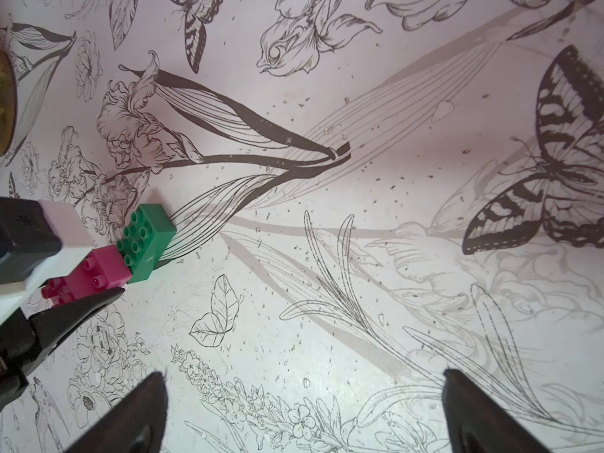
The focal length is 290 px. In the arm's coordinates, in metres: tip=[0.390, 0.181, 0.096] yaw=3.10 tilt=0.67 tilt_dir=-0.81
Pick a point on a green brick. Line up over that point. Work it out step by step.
Green brick: pixel (149, 232)
Going straight down, the gripper lands at: (379, 313)
Gap right in the image ≈ -0.183 m
Gap up in the image ≈ 0.038 m
Image right, in the arm's axes = (cos(yaw), sin(yaw)) = (cos(3.10), sin(3.10)) = (-0.999, 0.042)
Image up, in the arm's axes = (-sin(yaw), cos(yaw)) = (-0.042, -0.999)
Move = gap right × image right + gap up × image up = -0.183 × (-0.999, 0.042) + 0.038 × (-0.042, -0.999) = (0.181, -0.046) m
Target = tip + move = (0.390, 0.181) + (0.181, -0.046) = (0.571, 0.135) m
Length of the move = √(0.181² + (-0.046)²) = 0.187 m
Lined up before the move (within 0.02 m)? 0.187 ≥ 0.02, so no
